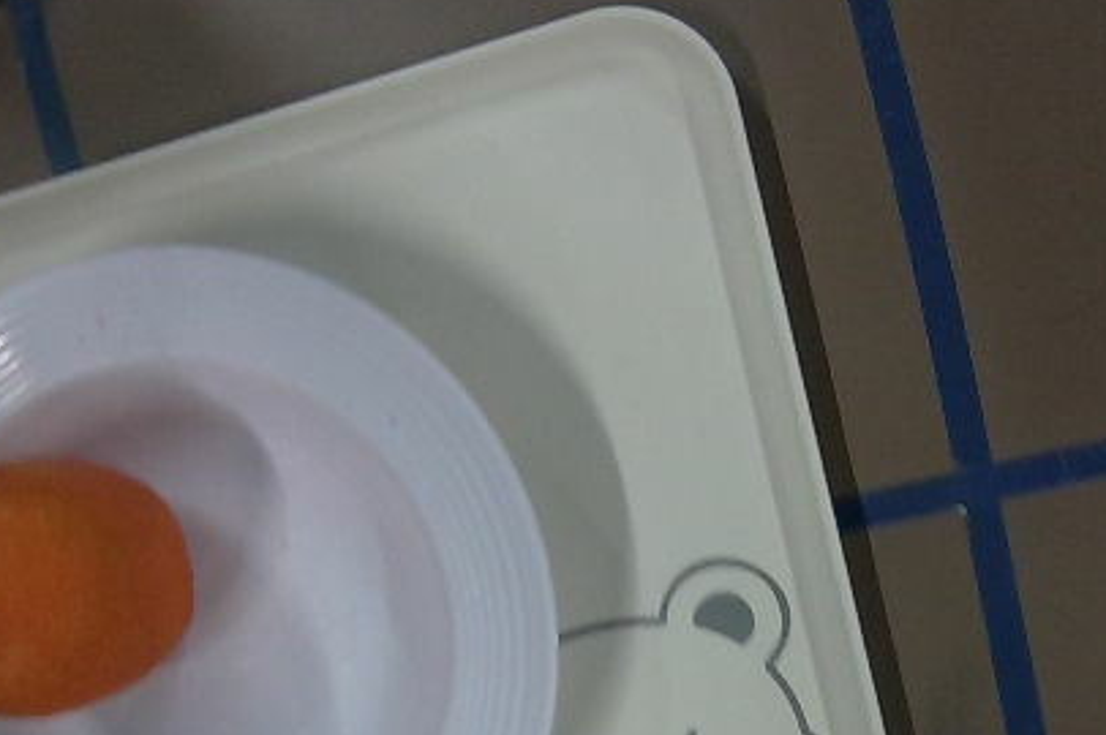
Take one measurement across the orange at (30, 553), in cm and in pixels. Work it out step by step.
True span ≈ 6.5 cm
Edges: (13, 465), (61, 707)
Span in pixels = sqrt((61 - 13)^2 + (707 - 465)^2) = 247 px
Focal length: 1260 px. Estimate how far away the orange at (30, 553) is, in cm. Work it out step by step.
Depth = focal length * true span / span in pixels = 1260 * 6.5 / 247 = 33.2 cm
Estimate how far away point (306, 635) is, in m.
0.37
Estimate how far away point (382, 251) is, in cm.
36.4
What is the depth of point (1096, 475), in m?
0.33
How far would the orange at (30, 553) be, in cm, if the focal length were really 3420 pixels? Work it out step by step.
Depth = focal length * true span / span in pixels = 3420 * 6.5 / 247 = 90.0 cm
